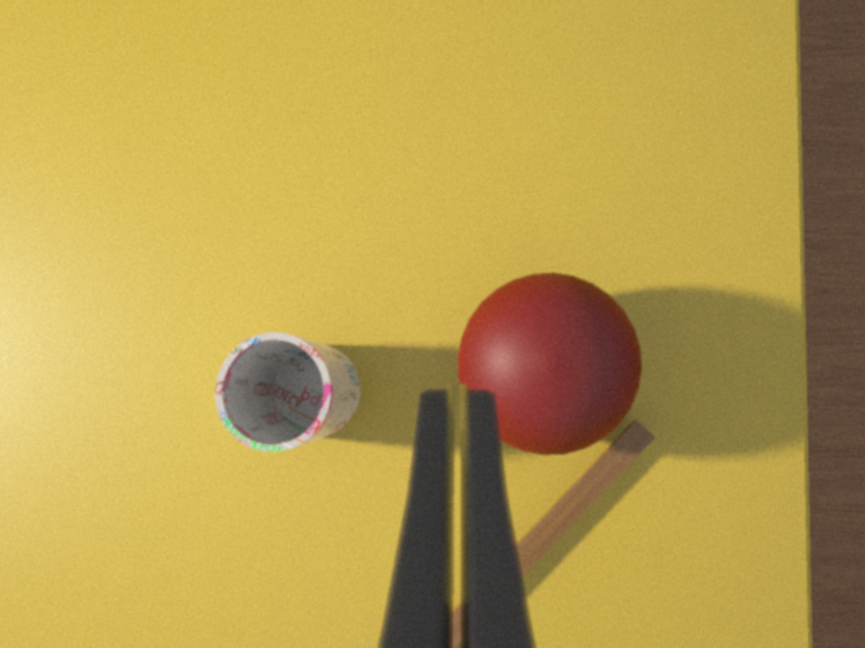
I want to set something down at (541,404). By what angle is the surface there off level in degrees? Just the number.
24

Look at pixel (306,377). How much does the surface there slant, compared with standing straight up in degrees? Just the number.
90

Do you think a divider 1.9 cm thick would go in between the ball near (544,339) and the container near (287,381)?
yes

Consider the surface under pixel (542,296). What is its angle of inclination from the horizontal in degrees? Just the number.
42

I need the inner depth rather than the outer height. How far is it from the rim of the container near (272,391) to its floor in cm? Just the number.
4.1

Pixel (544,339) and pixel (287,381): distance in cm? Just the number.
10.6

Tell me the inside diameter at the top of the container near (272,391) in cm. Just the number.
3.2

